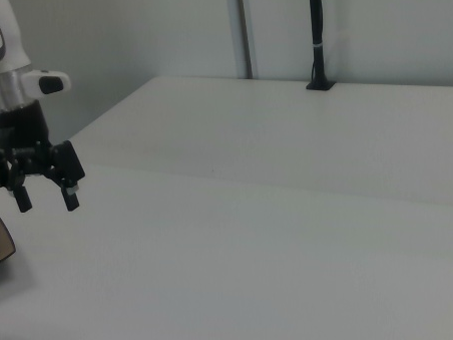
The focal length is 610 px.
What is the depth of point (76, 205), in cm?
92.2
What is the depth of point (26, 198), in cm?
96.1
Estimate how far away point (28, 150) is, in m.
0.893
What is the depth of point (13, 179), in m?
0.921
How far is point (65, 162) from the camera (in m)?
0.877
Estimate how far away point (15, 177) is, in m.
0.917
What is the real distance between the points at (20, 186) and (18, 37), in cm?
23.2
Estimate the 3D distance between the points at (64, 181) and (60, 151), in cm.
4.9
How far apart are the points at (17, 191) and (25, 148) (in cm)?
8.4
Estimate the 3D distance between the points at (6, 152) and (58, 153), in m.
0.096
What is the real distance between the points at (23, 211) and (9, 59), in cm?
24.4
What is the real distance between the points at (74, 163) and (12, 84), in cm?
13.9
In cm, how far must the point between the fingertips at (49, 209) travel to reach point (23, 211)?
4.5
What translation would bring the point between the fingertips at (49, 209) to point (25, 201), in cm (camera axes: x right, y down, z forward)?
-4.2, -1.3, 1.3
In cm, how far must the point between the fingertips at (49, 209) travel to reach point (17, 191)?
5.7
